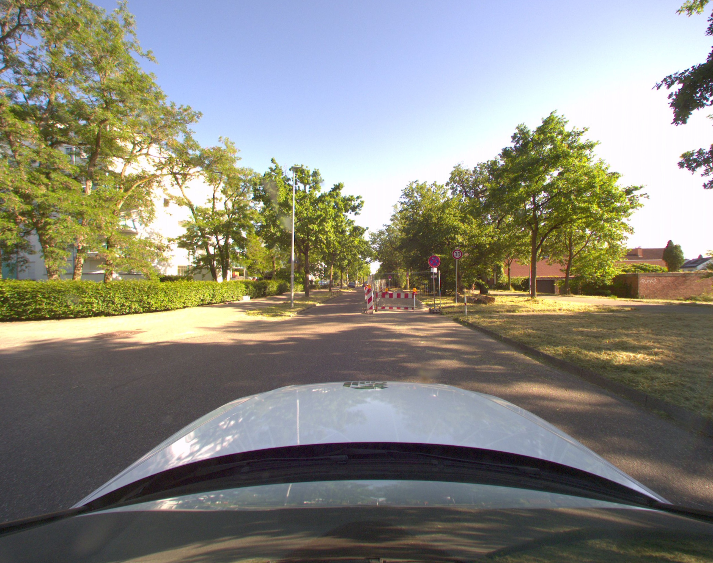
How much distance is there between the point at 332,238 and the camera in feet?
73.1

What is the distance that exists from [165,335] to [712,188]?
52.6 feet

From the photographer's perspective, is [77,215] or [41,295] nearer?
[41,295]

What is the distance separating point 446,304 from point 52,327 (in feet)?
55.9

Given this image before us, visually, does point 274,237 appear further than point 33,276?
No

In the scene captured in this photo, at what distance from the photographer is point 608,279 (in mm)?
23107

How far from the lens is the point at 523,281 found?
123 ft

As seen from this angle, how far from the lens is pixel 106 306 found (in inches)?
459

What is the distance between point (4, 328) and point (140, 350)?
305 inches

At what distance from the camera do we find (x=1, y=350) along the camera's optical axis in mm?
6887

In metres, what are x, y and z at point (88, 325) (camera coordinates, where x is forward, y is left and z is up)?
(10.04, 10.27, -1.71)

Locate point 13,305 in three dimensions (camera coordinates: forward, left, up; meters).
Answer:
(10.42, 13.62, -0.96)

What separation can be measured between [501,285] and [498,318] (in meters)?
35.3

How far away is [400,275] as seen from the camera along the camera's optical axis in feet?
167

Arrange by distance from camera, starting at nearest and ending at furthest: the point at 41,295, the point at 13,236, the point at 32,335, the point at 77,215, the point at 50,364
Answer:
the point at 50,364 < the point at 32,335 < the point at 41,295 < the point at 13,236 < the point at 77,215

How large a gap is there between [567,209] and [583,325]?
890 centimetres

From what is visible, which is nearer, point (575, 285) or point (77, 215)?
point (77, 215)

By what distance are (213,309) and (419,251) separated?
55.7 ft

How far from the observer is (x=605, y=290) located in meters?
22.9

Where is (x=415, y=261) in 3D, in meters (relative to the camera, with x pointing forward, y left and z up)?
(27.36, -5.54, 1.91)

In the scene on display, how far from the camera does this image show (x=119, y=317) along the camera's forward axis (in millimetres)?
12067

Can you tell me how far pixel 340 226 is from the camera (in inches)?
949

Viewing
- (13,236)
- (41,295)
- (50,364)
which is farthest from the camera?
(13,236)
